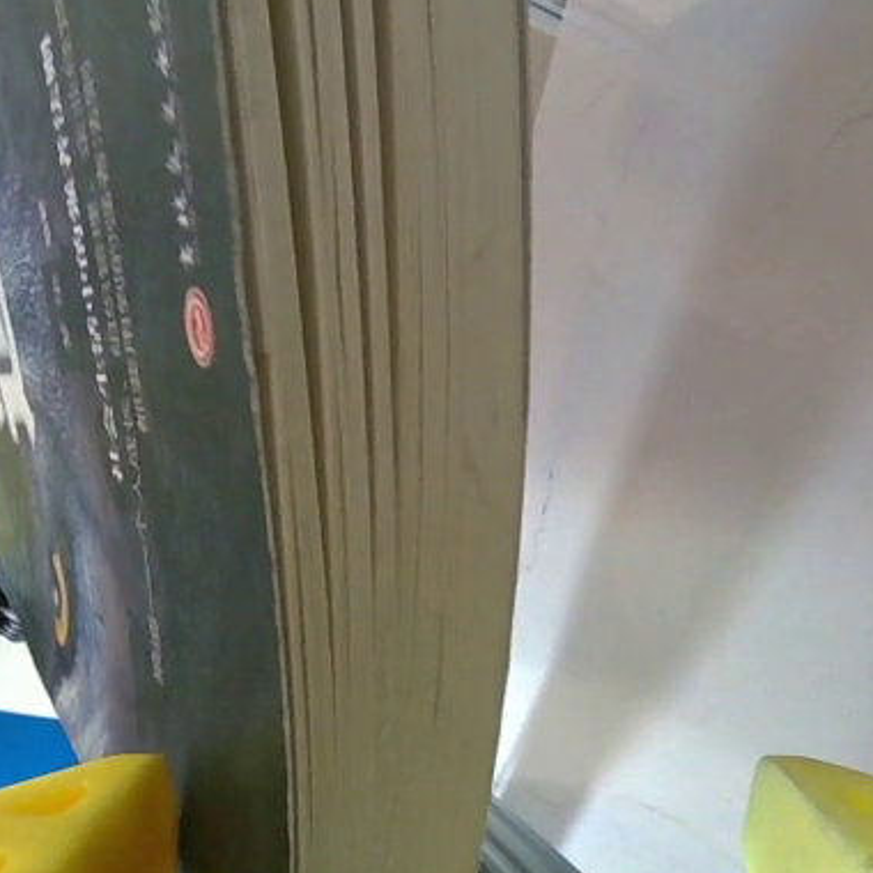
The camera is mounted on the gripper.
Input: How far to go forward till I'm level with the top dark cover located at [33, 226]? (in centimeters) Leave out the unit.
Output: 4.2
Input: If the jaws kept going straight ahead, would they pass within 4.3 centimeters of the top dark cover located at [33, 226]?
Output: no
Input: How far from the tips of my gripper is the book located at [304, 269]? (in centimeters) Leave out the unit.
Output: 5.9
